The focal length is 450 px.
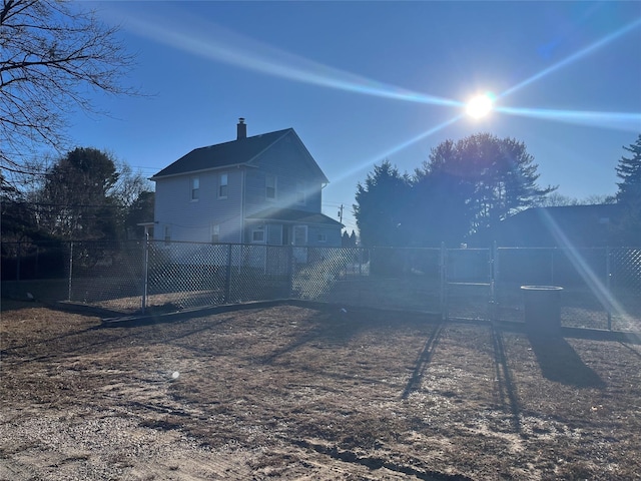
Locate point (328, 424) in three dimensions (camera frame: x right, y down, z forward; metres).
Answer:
(0.07, 1.65, 4.07)

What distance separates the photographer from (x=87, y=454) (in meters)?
3.45

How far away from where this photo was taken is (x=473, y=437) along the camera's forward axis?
3799 mm

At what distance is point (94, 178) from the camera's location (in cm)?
3316

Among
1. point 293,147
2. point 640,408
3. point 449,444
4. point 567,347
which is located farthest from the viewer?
point 293,147

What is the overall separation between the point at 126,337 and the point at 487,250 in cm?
764

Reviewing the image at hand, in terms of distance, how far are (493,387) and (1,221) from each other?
22.7 m

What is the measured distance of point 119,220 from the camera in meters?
34.7

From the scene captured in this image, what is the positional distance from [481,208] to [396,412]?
30.4 meters

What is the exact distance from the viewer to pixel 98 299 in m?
13.3

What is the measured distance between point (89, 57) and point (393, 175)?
25.7m

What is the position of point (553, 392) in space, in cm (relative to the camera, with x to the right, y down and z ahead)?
(259, 169, 504)

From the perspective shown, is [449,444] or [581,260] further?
[581,260]

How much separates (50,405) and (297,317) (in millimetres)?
6176

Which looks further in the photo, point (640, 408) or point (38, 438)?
point (640, 408)

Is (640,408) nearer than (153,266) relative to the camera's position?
Yes

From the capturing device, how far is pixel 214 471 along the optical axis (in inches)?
127

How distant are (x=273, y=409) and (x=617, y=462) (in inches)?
113

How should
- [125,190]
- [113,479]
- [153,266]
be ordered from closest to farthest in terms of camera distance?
[113,479] → [153,266] → [125,190]

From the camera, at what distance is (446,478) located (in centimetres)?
313

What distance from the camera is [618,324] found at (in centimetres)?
1009

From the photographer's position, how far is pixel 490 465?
3.30 m

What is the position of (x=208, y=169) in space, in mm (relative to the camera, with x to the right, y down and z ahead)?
(-5848, -3698, 23734)
